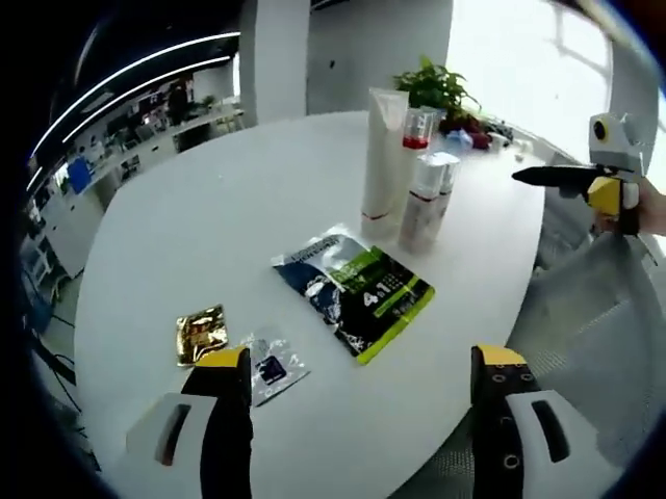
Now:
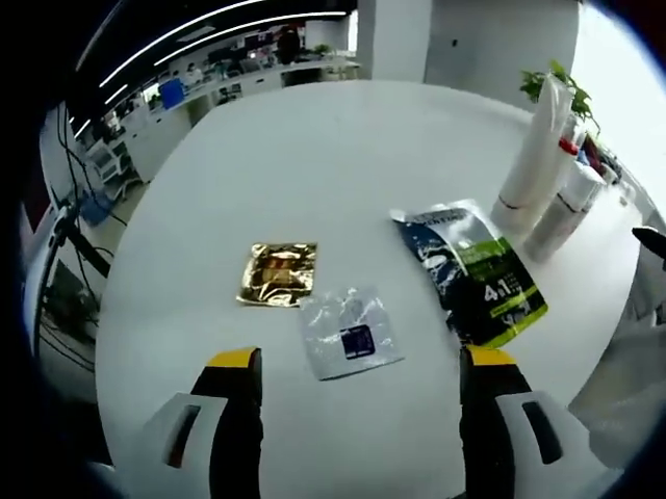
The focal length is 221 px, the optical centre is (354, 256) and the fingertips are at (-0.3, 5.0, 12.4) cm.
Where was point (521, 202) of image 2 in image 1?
[385, 209]
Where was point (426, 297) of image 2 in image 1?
[313, 320]
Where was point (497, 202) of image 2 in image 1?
[363, 217]
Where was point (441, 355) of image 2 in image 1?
[341, 361]
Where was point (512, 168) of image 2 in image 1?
[365, 183]
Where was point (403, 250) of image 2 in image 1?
[286, 288]
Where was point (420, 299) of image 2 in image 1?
[310, 322]
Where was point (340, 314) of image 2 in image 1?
[251, 354]
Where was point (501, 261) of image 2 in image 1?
[376, 268]
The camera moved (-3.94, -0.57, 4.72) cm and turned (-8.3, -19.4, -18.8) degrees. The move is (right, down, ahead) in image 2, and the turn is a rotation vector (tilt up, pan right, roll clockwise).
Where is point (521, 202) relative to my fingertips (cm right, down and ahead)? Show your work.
In image 1: (385, 209)
Lens distortion: too large to triangulate
Estimated depth ≈ 18.2 cm
Right of the camera ≈ 18.1 cm
Down from the camera ≈ -5.8 cm
Offset = (right, down, depth) - fingertips = (18.1, -5.8, 18.2) - (-0.3, 5.0, 12.4) = (18.4, -10.8, 5.8) cm
If I closed now, would that point be between the fingertips? no
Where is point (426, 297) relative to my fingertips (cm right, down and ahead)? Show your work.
In image 1: (313, 320)
Lens distortion: too large to triangulate
Estimated depth ≈ 16.9 cm
Right of the camera ≈ 5.8 cm
Down from the camera ≈ 3.4 cm
Offset = (right, down, depth) - fingertips = (5.8, 3.4, 16.9) - (-0.3, 5.0, 12.4) = (6.1, -1.6, 4.5) cm
If I closed now, would that point be between the fingertips? no
